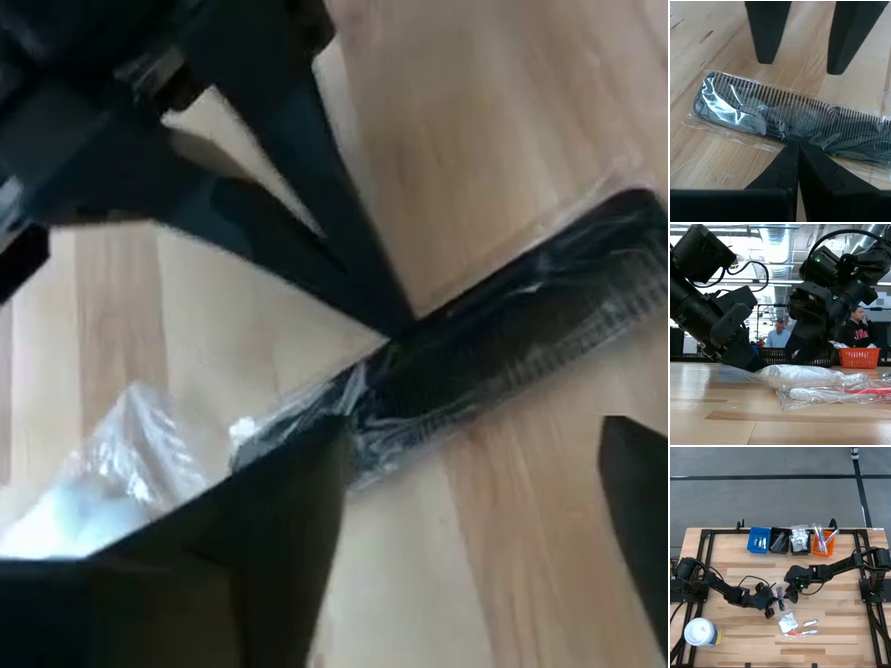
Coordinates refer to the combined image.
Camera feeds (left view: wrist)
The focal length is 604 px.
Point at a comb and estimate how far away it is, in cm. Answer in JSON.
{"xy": [546, 325], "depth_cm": 12.1}
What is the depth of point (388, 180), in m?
0.161
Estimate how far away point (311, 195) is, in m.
0.129
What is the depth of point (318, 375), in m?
0.158
